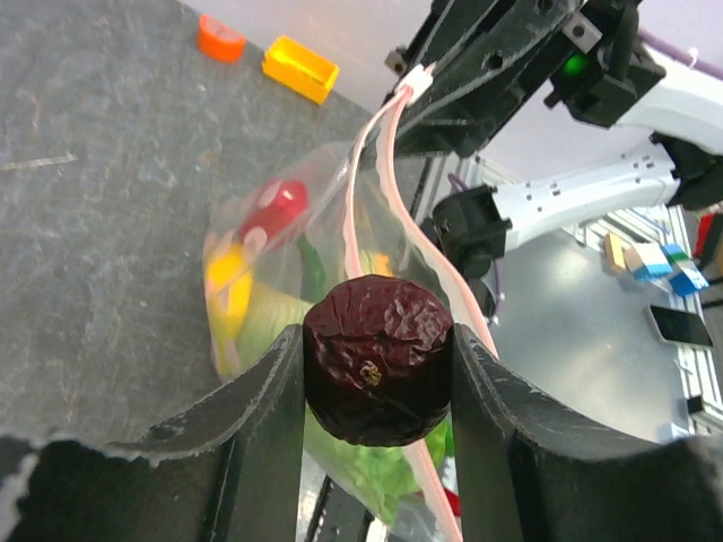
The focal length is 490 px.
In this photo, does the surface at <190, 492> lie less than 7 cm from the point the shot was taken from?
yes
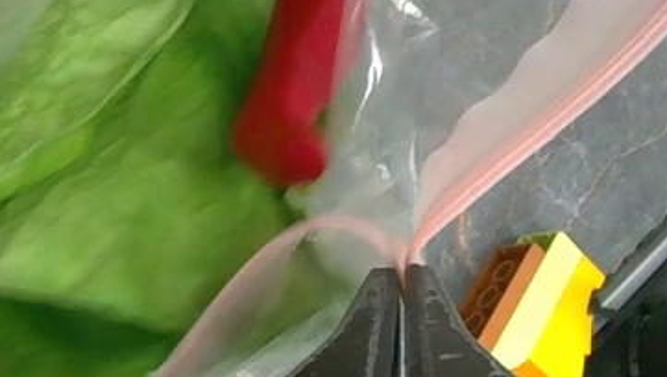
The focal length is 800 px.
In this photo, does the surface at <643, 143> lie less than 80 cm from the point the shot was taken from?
yes
